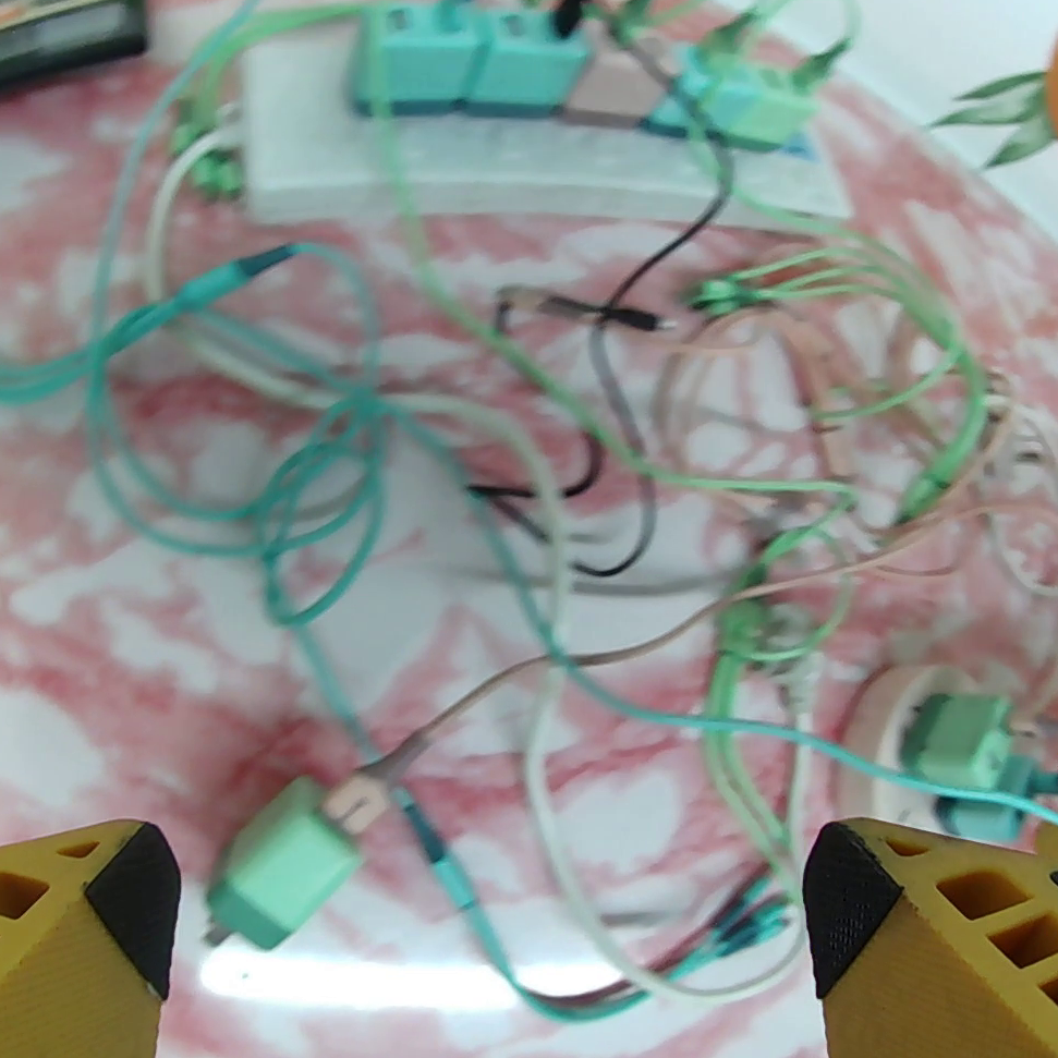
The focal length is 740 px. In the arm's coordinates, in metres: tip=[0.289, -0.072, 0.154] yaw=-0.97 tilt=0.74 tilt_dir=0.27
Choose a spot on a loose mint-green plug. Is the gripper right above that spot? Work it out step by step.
Loose mint-green plug: at (279, 877)
Where the gripper would land: (319, 745)
Gap right in the image ≈ -0.017 m
Gap up in the image ≈ -0.034 m
Image right, in the arm's axes = (cos(yaw), sin(yaw)) = (cos(-0.97), sin(-0.97)) = (0.565, -0.825)
Image up, in the arm's axes = (-sin(yaw), cos(yaw)) = (0.825, 0.565)
Move = gap right × image right + gap up × image up = -0.017 × (0.565, -0.825) + (-0.034) × (0.825, 0.565) = (-0.038, -0.005) m
Target = tip + move = (0.289, -0.072) + (-0.038, -0.005) = (0.251, -0.077) m
Length of the move = √((-0.038)² + (-0.005)²) = 0.038 m
Lined up (within 0.02 m)? 0.038 ≥ 0.02, so no
